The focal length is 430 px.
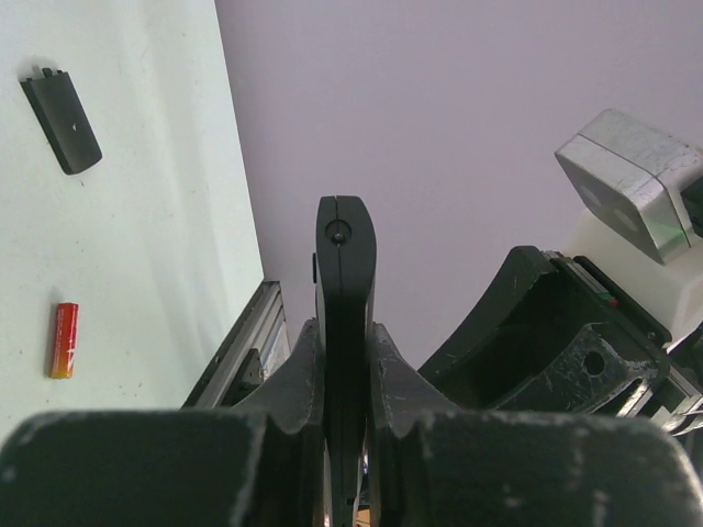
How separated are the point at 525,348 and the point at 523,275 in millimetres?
33

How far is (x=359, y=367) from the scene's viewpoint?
97mm

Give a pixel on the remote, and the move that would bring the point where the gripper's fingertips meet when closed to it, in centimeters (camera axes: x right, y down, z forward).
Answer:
[345, 253], offset (0.0, -2.1, -5.5)

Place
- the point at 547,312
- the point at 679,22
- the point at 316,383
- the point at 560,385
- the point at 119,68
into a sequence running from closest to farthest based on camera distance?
the point at 316,383, the point at 560,385, the point at 547,312, the point at 119,68, the point at 679,22

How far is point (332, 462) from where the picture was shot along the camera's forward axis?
106 millimetres

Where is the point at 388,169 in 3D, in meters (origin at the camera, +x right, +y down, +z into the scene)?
(0.054, -0.160, 0.706)

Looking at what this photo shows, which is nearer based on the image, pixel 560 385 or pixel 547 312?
pixel 560 385

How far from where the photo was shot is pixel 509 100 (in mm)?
658

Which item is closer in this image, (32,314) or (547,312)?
(547,312)

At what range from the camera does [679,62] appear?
0.631 meters

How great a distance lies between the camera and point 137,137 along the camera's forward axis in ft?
1.156

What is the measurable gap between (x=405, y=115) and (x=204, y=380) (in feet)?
1.590

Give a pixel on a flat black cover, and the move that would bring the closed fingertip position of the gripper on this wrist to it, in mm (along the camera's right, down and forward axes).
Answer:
(62,121), offset (-176, -106, 107)

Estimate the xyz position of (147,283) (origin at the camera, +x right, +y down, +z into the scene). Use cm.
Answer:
(-17.0, 1.4, 34.9)

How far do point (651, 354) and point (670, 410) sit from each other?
19 mm

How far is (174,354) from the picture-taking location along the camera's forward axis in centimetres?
38.4

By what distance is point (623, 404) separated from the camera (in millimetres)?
143

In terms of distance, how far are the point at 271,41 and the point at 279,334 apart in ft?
1.554

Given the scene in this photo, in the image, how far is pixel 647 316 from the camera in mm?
150
